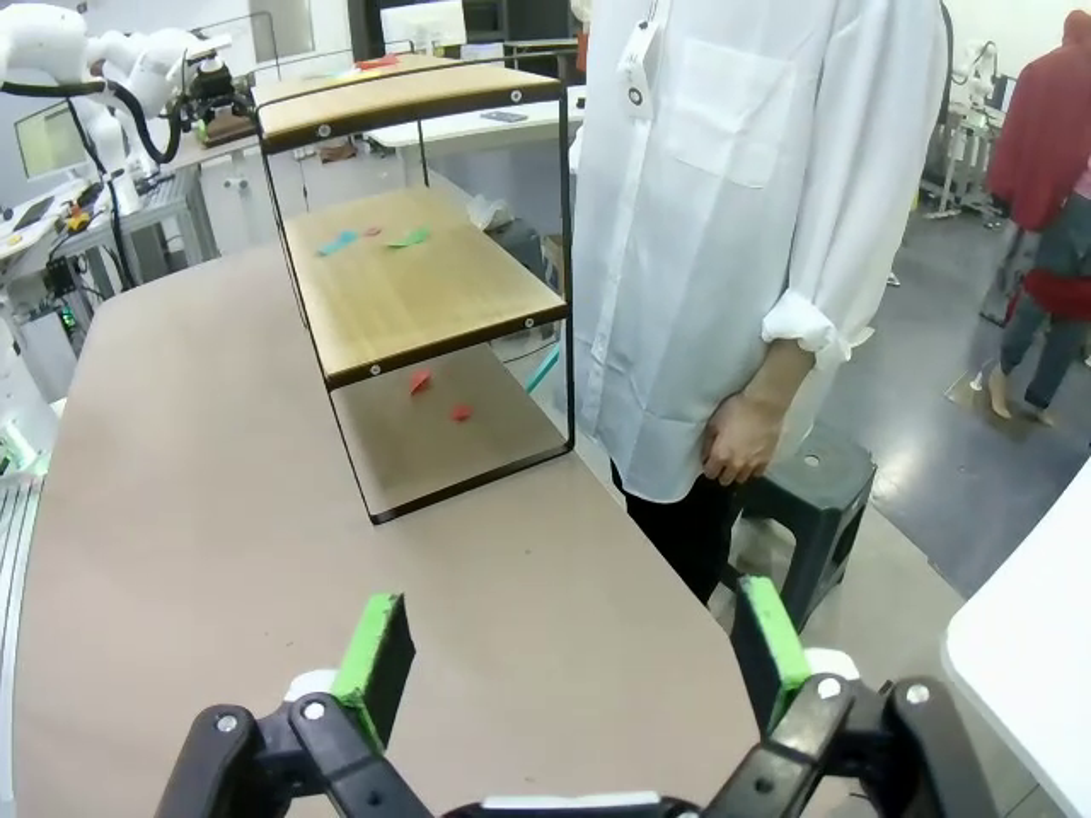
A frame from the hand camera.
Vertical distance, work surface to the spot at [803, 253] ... 17.6 centimetres
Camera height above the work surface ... 40.9 centimetres
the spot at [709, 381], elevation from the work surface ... 1.9 centimetres
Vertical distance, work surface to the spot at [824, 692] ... 31.5 centimetres
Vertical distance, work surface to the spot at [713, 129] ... 27.8 centimetres
